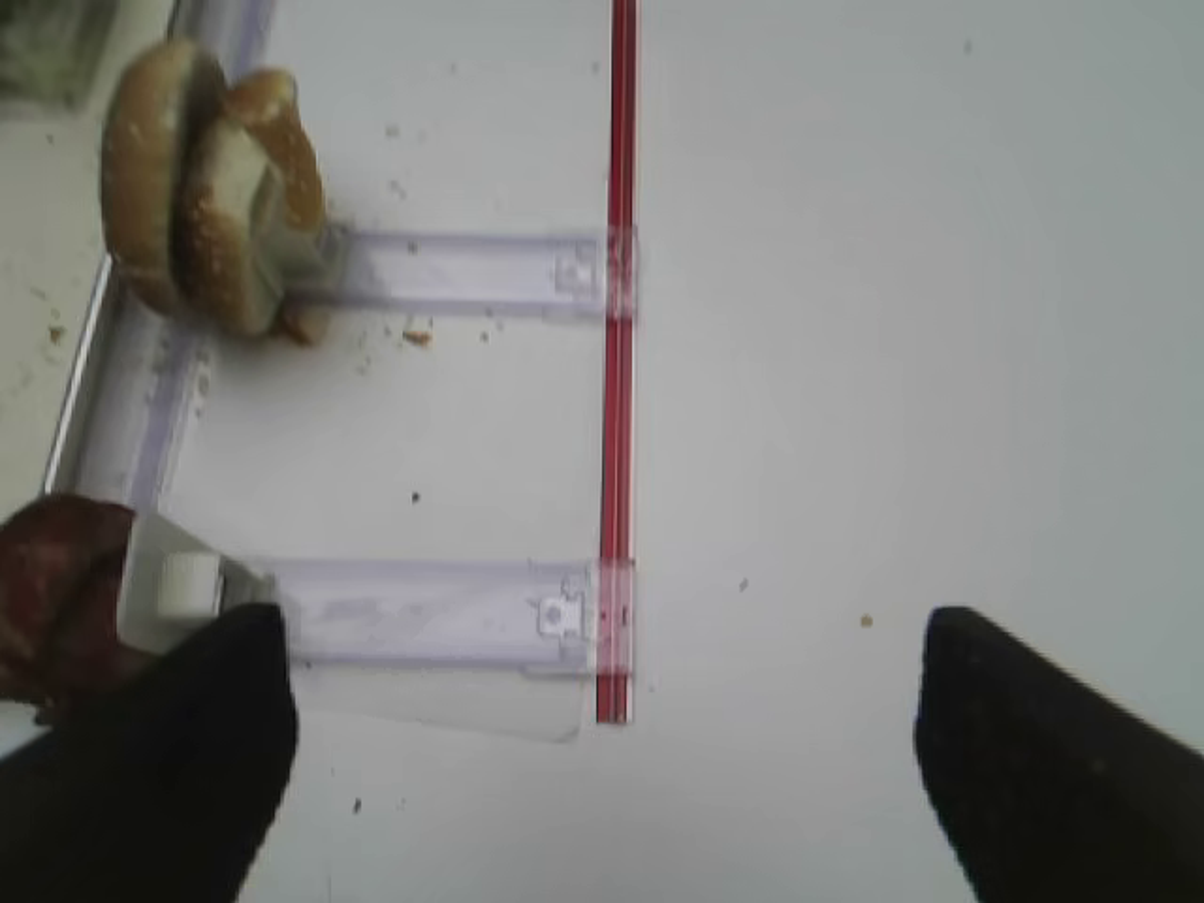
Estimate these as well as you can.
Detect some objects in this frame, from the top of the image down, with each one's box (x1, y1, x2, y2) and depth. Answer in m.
- clear plastic strip: [286, 228, 611, 320]; 0.361 m
- clear plastic strip: [130, 322, 203, 512]; 0.343 m
- dark red round object: [0, 495, 150, 721]; 0.247 m
- clear plastic strip: [248, 561, 626, 675]; 0.308 m

